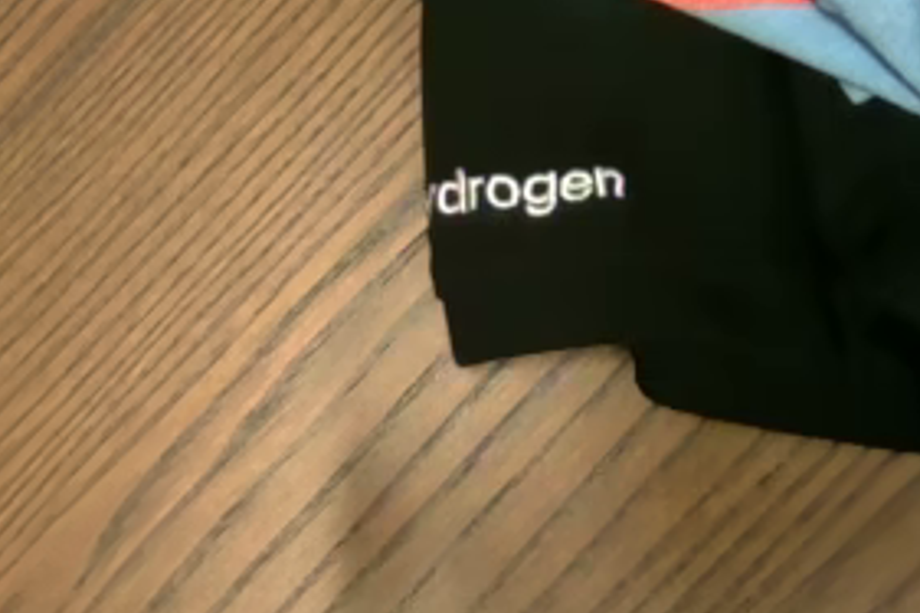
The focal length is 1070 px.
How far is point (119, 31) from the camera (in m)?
0.253
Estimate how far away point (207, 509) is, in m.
0.243
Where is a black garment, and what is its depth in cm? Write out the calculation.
Position in the image: (793, 244)
Opposite edges: (636, 376), (785, 59)
Size in pixels = √((785 - 636)² + (376 - 59)²) = 350 px
Actual size ≈ 7.1 cm
Depth = focal length · actual size / size in pixels = 1070 · 7.1 / 350 = 21.7 cm
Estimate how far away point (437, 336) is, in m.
0.235
